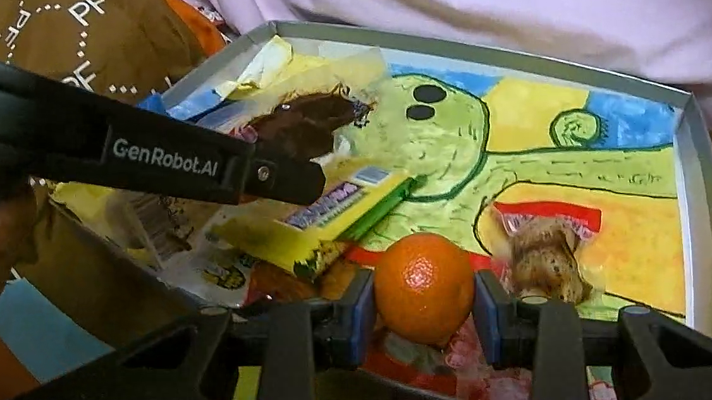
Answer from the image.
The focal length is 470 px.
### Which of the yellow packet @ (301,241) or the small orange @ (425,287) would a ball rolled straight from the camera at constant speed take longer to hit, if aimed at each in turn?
The yellow packet

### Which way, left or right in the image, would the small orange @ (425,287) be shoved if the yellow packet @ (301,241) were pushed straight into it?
Right

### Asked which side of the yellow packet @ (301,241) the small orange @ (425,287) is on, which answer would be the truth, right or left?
Right

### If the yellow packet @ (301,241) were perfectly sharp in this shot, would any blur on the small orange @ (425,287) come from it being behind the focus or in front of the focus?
In front of the focus

